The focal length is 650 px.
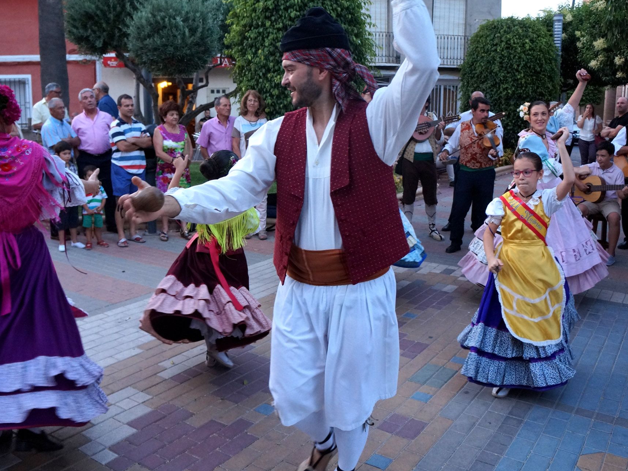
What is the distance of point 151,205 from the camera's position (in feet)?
8.49

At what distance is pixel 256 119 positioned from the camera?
947 cm

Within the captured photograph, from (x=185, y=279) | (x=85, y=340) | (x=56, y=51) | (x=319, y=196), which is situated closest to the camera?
(x=319, y=196)

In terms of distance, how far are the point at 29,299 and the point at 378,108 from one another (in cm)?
213

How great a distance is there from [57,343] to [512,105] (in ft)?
56.6

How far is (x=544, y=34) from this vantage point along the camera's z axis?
19146mm

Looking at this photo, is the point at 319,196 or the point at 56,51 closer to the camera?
the point at 319,196

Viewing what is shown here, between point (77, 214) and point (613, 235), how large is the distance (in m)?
6.97

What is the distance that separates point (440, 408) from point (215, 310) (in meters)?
1.65

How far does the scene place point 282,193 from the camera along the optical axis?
9.98 ft

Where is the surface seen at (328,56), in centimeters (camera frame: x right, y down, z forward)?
(7, -79, 289)

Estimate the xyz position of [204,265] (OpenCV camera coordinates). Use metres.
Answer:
(-0.77, 0.21, 4.62)

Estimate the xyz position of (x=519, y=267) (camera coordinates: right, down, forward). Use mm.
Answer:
(1404, 220, 4544)

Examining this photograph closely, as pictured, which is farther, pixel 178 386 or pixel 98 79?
pixel 98 79

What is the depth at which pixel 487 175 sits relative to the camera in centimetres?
866

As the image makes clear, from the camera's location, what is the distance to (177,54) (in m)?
13.4

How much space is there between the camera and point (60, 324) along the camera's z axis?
3500 mm

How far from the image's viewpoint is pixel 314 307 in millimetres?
3017

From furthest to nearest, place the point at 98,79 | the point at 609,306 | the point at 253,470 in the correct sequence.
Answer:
1. the point at 98,79
2. the point at 609,306
3. the point at 253,470

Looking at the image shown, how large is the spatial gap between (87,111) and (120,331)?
14.7 ft

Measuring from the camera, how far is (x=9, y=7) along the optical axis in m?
20.7

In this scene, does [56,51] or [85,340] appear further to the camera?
[56,51]

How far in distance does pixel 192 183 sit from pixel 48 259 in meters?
7.96
